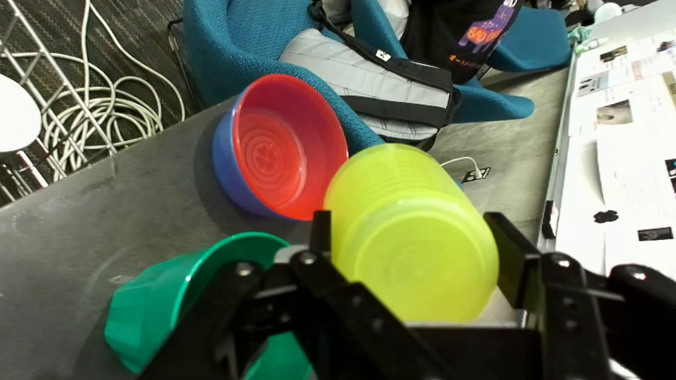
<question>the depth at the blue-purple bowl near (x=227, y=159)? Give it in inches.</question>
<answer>About 10.9 inches</answer>
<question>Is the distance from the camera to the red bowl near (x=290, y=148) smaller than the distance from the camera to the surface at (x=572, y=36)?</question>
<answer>Yes</answer>
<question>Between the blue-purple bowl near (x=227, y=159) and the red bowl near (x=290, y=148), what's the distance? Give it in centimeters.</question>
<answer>About 9.0 centimeters</answer>
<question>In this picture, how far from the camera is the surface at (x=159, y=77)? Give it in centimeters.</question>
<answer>About 120.0 centimeters</answer>
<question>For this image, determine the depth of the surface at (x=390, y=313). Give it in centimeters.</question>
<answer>About 8.9 centimeters</answer>
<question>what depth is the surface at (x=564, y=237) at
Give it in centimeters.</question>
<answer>About 107.3 centimeters</answer>
